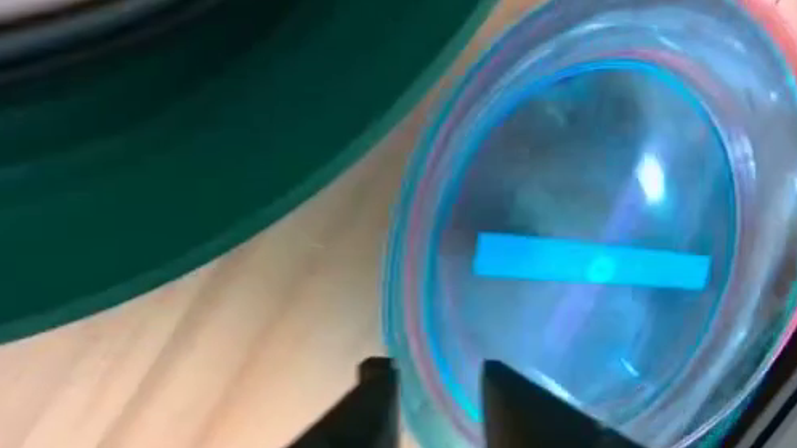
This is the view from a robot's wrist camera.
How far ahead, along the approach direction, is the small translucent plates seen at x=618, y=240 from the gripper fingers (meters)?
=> 0.061
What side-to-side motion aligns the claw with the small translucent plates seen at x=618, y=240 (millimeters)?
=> right by 58
